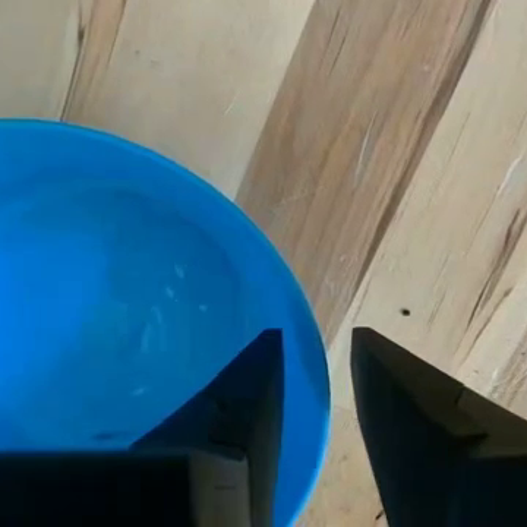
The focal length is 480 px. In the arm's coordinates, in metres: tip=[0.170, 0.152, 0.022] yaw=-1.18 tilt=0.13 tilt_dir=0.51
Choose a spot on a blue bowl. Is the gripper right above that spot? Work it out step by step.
Blue bowl: pixel (43, 283)
Going straight down, the gripper lands at: (324, 346)
Error right in the image ≈ -0.083 m
Error up in the image ≈ 0.005 m
Image right, in the arm's axes = (cos(yaw), sin(yaw)) = (cos(-1.18), sin(-1.18)) = (0.381, -0.925)
Image up, in the arm's axes = (-sin(yaw), cos(yaw)) = (0.925, 0.381)
Move = error right · image right + error up · image up = -0.083 · (0.381, -0.925) + 0.005 · (0.925, 0.381) = (-0.027, 0.079) m
Target = tip + move = (0.170, 0.152) + (-0.027, 0.079) = (0.143, 0.231) m
Distance to move = √((-0.027)² + 0.079²) = 0.083 m
Lined up (within 0.02 m)? 0.083 ≥ 0.02, so no
